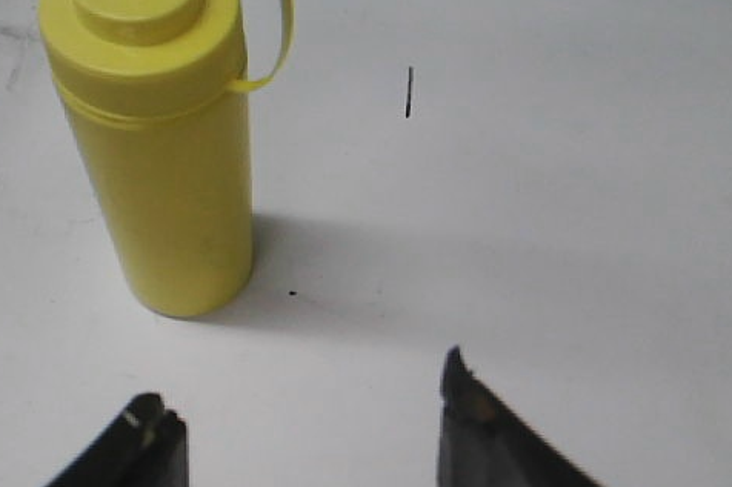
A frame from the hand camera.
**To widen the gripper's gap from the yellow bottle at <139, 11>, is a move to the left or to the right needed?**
Right.

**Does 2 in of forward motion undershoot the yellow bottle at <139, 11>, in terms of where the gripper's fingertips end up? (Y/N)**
Y.

